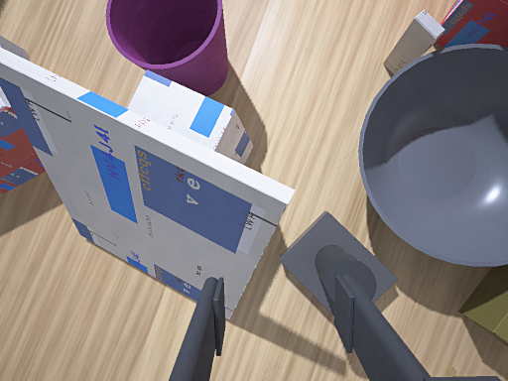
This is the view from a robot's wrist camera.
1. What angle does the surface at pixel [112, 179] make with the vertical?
approx. 41 degrees
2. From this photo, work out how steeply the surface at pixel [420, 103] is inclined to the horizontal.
approx. 44 degrees
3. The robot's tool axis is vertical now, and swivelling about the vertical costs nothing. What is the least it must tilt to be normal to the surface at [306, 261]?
approx. 0 degrees
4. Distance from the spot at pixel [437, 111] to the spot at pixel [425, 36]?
approx. 7.0 cm
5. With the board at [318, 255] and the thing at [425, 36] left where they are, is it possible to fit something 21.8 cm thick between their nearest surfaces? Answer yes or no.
no
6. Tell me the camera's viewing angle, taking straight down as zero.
approx. 7 degrees
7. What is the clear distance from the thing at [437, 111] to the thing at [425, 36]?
approx. 0.4 cm
